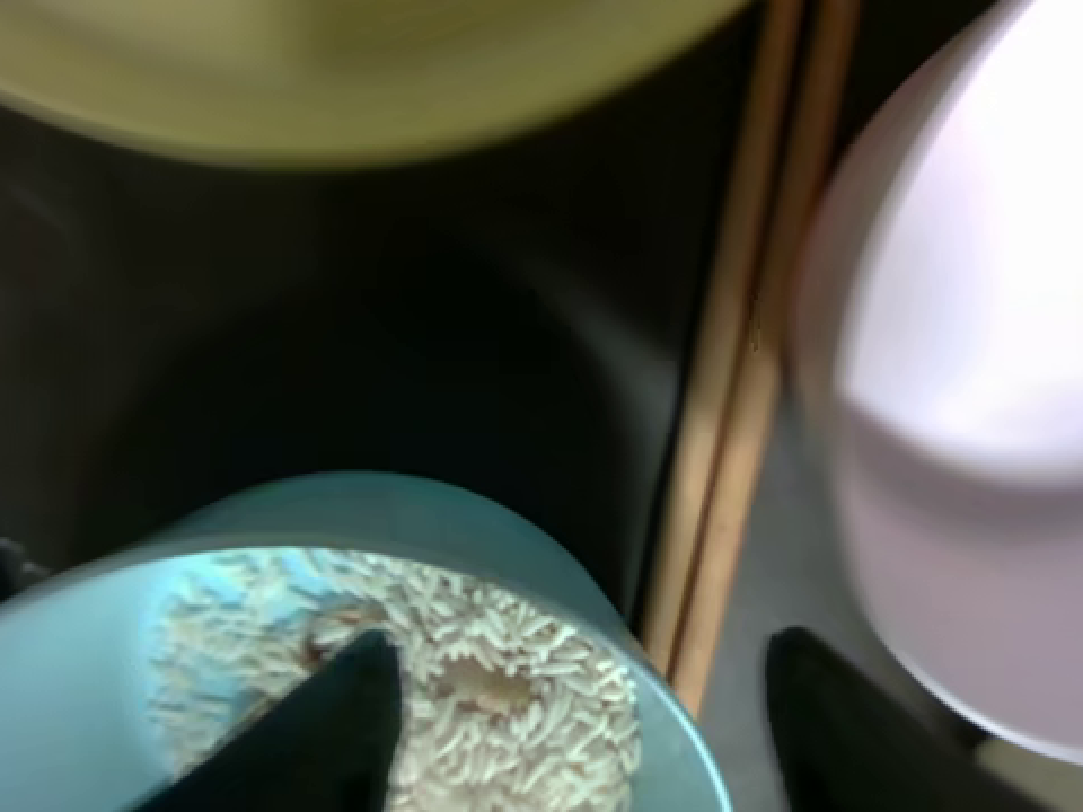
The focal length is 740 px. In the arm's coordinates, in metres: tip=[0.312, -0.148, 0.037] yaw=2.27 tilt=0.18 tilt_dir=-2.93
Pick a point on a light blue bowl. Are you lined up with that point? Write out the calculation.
Light blue bowl: at (12, 734)
Where the gripper would land: (554, 536)
Error right in the picture ≈ -0.083 m
Error up in the picture ≈ -0.020 m
Picture right, in the arm's axes = (cos(yaw), sin(yaw)) = (cos(2.27), sin(2.27)) = (-0.644, 0.765)
Picture up, in the arm's axes = (-sin(yaw), cos(yaw)) = (-0.765, -0.644)
Move = error right · picture right + error up · picture up = -0.083 · (-0.644, 0.765) + (-0.020) · (-0.765, -0.644) = (0.069, -0.051) m
Goal = tip + move = (0.312, -0.148) + (0.069, -0.051) = (0.381, -0.199) m
Distance to move = √(0.069² + (-0.051)²) = 0.086 m
Lined up (within 0.02 m)? 0.086 ≥ 0.02, so no
